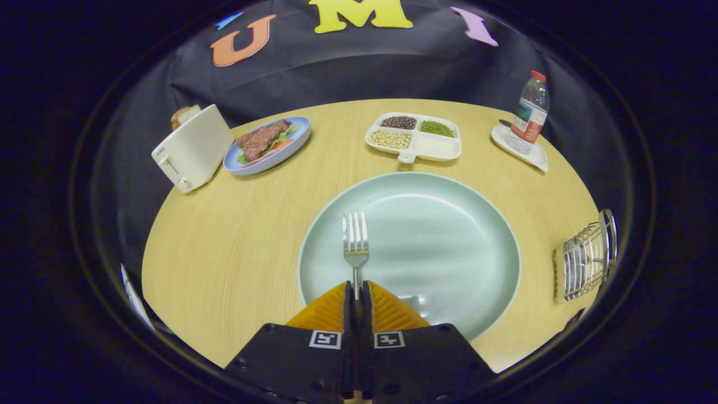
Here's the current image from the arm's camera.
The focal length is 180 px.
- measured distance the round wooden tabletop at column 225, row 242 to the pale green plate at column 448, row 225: 29 cm.
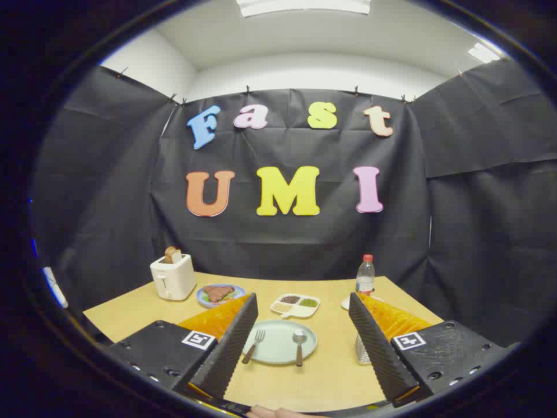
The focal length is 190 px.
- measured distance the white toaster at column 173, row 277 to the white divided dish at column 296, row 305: 46 cm.
